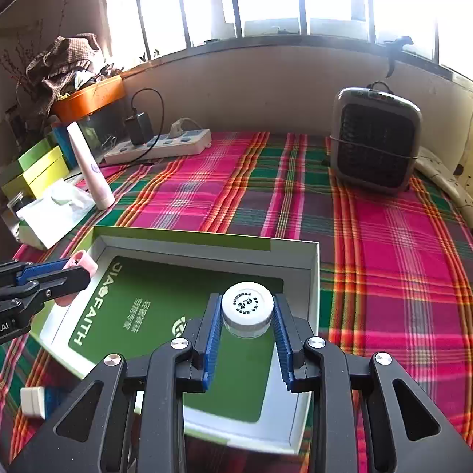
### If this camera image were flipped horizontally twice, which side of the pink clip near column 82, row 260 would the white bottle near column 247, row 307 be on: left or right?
right

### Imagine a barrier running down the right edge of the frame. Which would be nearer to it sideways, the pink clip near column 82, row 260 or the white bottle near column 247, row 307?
the white bottle

